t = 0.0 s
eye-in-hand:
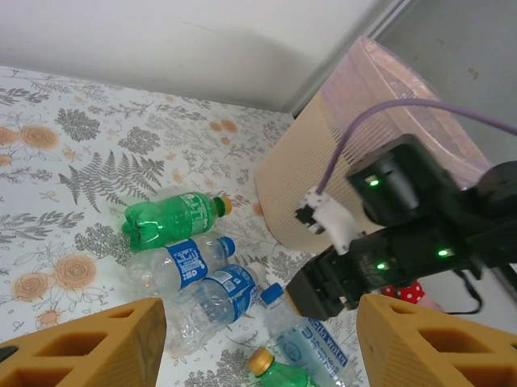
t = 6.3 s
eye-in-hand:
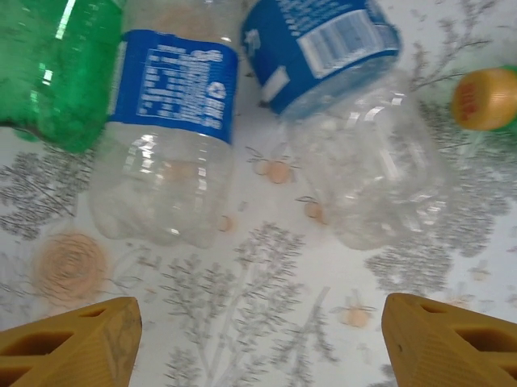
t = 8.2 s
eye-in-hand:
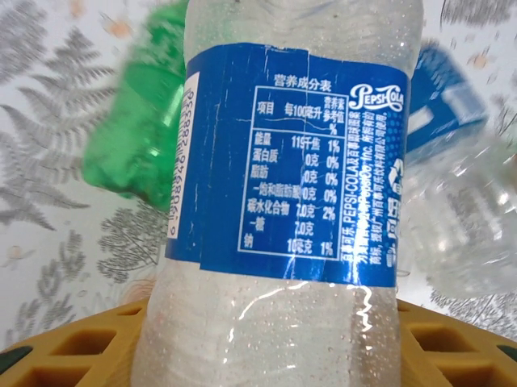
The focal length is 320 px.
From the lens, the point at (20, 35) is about 25.2 cm away.
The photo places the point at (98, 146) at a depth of 17.5 cm.
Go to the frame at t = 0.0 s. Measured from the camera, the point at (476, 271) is 24.5 cm away.
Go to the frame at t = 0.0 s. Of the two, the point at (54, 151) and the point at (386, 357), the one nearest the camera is the point at (386, 357).
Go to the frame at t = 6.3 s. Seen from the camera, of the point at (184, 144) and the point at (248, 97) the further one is the point at (248, 97).
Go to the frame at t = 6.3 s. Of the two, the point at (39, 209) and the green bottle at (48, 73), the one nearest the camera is the green bottle at (48, 73).
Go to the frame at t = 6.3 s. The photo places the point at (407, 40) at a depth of 19.4 cm.
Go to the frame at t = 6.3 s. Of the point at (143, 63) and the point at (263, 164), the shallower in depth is the point at (143, 63).
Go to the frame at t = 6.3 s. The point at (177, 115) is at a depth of 12.7 cm.
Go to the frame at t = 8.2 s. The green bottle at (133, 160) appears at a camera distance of 16.9 cm.
